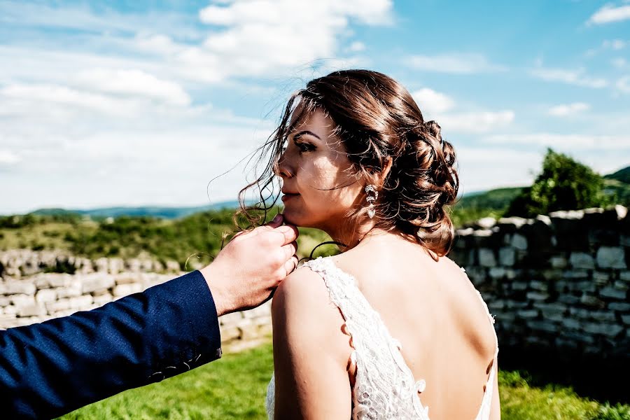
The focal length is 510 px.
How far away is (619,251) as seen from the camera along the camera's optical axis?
7.82 metres

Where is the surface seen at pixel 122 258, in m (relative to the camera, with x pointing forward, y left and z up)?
(15.84, 5.97, -1.51)

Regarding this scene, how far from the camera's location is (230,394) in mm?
7688

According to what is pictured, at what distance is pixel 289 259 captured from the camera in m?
2.09

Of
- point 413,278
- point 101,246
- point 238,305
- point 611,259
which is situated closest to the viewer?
point 238,305

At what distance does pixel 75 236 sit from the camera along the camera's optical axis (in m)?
17.6

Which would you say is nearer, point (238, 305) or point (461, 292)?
point (238, 305)

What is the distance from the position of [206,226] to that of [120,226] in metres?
3.26

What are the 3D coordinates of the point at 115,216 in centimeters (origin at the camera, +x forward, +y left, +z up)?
(2117, 826, -27)

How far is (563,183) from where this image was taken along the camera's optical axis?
10391mm

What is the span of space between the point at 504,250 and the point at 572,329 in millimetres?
1792

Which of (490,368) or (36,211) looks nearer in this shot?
(490,368)

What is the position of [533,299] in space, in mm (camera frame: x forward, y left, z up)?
(9164, -3902, -1610)

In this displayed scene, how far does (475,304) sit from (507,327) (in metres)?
7.67

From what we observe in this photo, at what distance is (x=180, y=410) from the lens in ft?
19.4

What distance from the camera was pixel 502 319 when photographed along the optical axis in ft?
31.5

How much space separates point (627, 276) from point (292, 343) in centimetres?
761

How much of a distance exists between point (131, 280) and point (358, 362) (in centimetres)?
986

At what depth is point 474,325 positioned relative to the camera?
8.06 ft

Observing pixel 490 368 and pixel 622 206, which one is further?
pixel 622 206

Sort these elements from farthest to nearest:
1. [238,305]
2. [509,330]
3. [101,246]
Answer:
1. [101,246]
2. [509,330]
3. [238,305]

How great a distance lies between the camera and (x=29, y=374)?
143 cm

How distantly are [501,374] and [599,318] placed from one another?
72.8 inches
